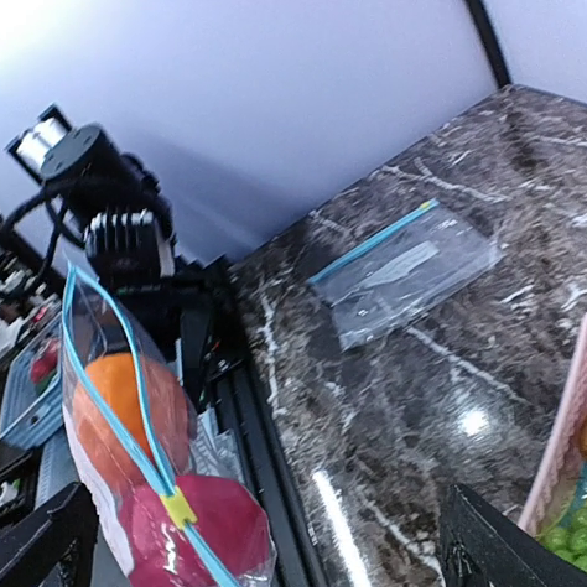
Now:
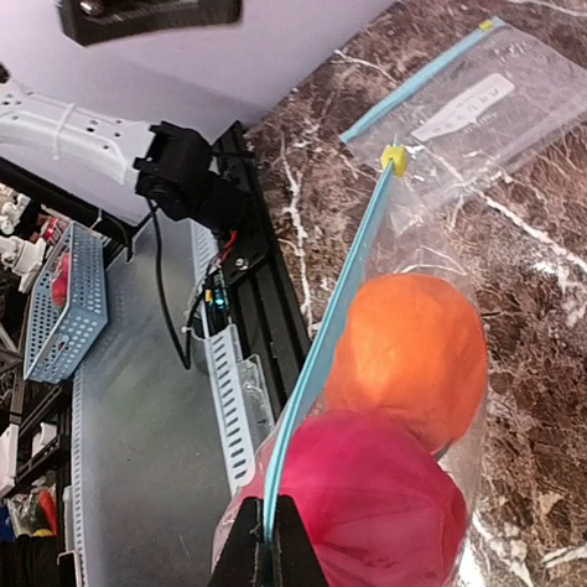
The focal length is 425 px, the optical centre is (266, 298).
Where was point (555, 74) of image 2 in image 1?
[466, 243]
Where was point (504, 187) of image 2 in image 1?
[421, 319]
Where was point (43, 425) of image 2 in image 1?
[6, 485]
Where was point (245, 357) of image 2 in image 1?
[221, 432]
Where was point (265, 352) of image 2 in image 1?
[237, 429]
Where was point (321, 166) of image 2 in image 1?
[291, 299]
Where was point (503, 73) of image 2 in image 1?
[431, 241]
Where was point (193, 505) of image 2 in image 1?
hidden
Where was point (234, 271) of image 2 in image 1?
[215, 370]
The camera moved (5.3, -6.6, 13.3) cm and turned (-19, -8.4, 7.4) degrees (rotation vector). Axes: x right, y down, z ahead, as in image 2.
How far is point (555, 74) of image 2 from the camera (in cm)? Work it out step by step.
In image 1: (466, 243)
Lens distortion: too large to triangulate
Depth by eye ≈ 27.6 cm
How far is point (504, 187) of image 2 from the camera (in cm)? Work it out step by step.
In image 1: (421, 319)
Lens distortion: too large to triangulate
Depth by eye ≈ 28.9 cm
